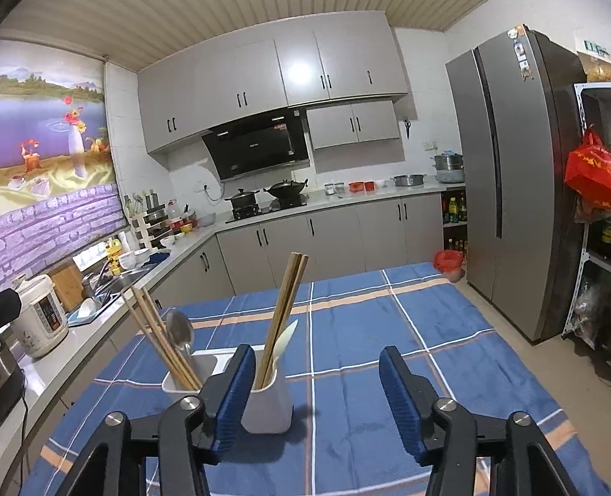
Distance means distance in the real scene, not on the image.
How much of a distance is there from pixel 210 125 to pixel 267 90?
0.57 metres

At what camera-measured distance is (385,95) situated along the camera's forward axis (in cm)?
208.3

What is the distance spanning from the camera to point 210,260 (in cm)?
201.3

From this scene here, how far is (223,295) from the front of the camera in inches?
83.83

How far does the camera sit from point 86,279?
116.6 centimetres

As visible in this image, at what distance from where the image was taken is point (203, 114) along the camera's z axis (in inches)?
82.66

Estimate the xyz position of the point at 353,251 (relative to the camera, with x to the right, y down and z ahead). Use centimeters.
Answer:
(40.5, 2.7, 227.0)

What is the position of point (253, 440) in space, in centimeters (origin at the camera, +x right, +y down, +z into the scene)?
(-6.9, 24.1, 27.6)

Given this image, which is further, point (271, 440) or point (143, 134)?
point (143, 134)

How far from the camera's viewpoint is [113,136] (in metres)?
1.64

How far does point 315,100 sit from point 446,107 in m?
1.47

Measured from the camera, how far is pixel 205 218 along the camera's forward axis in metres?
2.42

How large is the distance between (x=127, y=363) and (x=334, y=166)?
2454 mm

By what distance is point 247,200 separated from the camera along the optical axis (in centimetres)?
239.5

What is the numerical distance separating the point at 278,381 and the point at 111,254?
177.7 cm

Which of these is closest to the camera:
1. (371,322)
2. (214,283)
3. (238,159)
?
(371,322)

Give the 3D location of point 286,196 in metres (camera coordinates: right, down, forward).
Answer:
(-0.166, -0.457, 2.389)

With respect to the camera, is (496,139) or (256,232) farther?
(256,232)

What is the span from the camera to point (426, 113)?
240.1cm

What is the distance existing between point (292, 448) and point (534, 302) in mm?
1531

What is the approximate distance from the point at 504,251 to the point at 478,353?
1427 mm

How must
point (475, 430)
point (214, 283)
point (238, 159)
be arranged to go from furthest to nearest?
point (238, 159), point (214, 283), point (475, 430)

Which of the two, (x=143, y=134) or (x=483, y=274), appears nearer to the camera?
(x=483, y=274)
